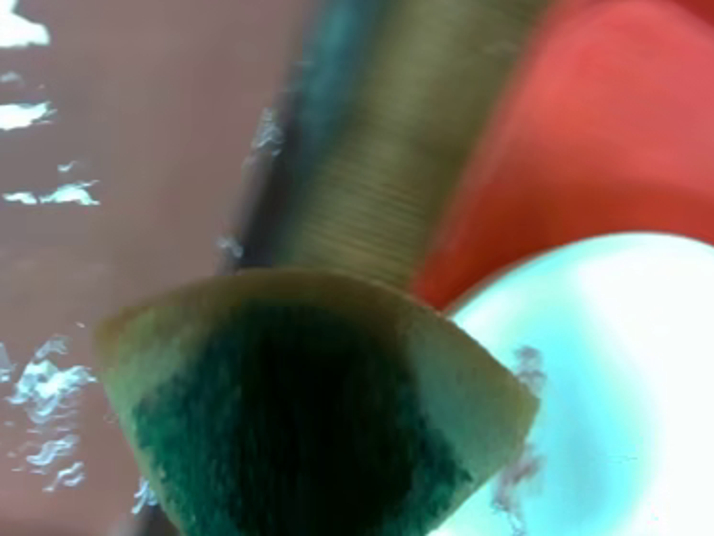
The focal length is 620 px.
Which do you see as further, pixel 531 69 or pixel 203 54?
pixel 531 69

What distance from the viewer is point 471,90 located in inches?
8.54

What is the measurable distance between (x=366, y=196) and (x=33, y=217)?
11.0 centimetres

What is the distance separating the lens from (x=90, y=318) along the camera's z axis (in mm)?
202

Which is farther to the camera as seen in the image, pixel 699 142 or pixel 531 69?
pixel 699 142

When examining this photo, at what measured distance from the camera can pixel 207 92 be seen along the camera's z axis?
7.58 inches

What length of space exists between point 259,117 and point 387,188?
0.051 meters

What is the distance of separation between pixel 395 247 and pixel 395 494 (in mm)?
163

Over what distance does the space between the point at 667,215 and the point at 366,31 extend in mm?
136

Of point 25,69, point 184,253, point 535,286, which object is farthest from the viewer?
point 535,286

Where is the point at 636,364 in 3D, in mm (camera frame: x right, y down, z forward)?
(111, 39, 257)

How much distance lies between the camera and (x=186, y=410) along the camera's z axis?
64mm

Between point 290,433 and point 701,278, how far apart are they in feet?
0.751

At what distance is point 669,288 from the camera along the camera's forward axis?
0.247 m

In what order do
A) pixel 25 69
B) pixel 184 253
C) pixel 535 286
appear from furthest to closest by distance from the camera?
pixel 535 286, pixel 184 253, pixel 25 69

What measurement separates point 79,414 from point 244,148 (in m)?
0.109

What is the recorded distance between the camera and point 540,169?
0.229m

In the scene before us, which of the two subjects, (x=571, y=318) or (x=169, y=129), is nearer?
(x=169, y=129)

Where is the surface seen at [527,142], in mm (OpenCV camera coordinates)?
(59, -44, 225)

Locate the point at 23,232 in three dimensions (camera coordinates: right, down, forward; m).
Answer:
(-0.106, -0.011, 0.189)

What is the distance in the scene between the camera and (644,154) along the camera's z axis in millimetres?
238

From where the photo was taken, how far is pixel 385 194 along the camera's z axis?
21.9 cm

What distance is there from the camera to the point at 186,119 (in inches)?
7.60
